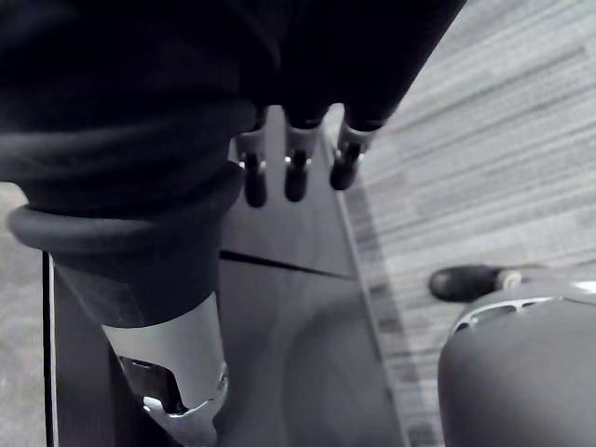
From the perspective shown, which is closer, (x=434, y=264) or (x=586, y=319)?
(x=586, y=319)

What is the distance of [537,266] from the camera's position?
1.535 feet

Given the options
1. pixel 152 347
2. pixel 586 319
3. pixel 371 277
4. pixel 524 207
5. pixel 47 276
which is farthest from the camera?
pixel 371 277

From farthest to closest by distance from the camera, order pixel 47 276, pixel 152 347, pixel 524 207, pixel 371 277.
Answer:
pixel 371 277, pixel 524 207, pixel 47 276, pixel 152 347

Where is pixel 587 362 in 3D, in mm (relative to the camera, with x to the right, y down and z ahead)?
(133, 58, 123)

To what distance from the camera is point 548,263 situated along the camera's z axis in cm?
46.1

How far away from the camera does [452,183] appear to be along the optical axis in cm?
54.8

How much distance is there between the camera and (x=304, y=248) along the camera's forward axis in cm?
30.7

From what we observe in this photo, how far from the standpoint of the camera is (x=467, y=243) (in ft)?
1.717

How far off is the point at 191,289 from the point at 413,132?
2.110ft

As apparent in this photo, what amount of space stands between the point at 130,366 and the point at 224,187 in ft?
0.185

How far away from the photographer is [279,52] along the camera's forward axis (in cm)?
6.8

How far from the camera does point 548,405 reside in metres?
0.117

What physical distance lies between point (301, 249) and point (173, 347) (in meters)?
0.228

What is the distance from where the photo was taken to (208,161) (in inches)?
2.30

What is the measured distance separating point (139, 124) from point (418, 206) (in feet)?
1.976

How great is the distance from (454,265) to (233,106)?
1.893 ft

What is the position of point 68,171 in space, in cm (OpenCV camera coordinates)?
(-3.6, -1.0, 4.5)

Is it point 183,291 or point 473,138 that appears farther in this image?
point 473,138

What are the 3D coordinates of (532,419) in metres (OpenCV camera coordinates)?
(0.102, 0.079, 0.117)

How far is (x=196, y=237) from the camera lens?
0.203 ft

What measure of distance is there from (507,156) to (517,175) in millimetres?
38

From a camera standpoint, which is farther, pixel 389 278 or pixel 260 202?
pixel 389 278
